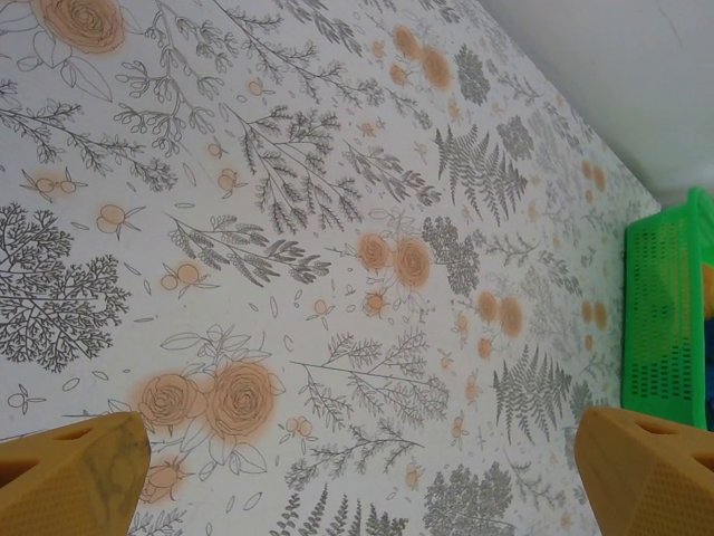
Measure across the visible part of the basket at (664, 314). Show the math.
Physical span ≈ 9.7 cm
Edge pixels: (624, 306), (704, 308)
Apparent span = √((704 - 624)² + (308 - 306)²) = 80 px
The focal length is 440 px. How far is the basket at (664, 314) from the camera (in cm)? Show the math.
Depth = focal length · physical span / apparent span = 440 · 9.7 / 80 = 53.4 cm
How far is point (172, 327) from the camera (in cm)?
23.3
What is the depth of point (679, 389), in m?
0.51
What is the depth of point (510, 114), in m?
0.49
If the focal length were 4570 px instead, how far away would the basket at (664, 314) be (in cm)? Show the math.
Depth = focal length · physical span / apparent span = 4570 · 9.7 / 80 = 554.1 cm
